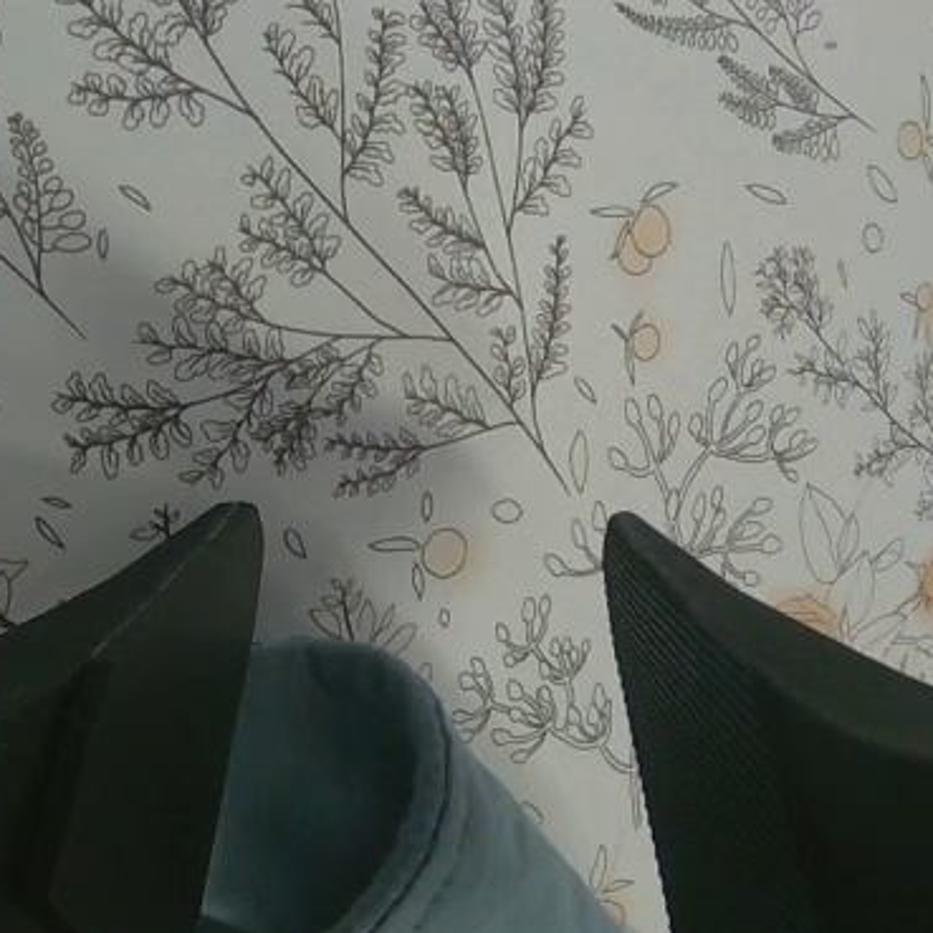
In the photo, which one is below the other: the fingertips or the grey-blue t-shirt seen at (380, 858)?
In the photo, the grey-blue t-shirt seen at (380, 858) is below the fingertips.
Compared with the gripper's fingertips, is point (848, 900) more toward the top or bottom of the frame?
Point (848, 900) is nearer the bottom of the frame than the gripper's fingertips.
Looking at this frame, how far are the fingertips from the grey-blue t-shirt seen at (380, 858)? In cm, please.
Something like 4.7 cm.
